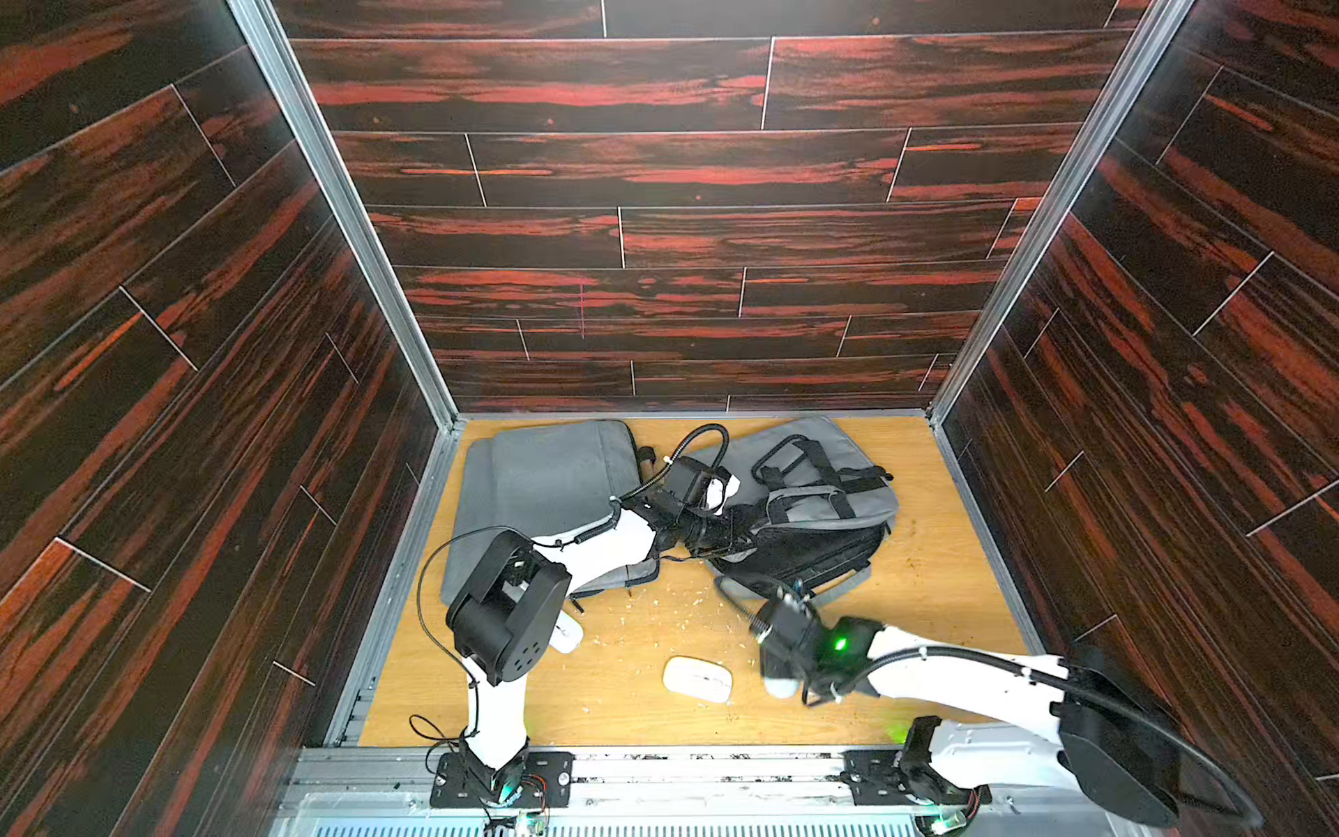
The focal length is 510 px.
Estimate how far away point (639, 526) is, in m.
0.655
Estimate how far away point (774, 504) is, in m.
0.896
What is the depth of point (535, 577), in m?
0.498
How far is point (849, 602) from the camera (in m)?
0.930
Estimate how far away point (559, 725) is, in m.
0.811
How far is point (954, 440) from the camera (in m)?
1.238
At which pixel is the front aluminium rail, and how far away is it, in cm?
(808, 782), 76.3 cm
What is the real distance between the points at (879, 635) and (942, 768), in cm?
19.8
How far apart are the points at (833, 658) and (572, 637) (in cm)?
45.9
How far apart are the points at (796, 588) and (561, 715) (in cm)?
42.3
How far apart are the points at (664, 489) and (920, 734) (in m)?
0.464
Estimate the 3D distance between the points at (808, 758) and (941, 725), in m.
0.223
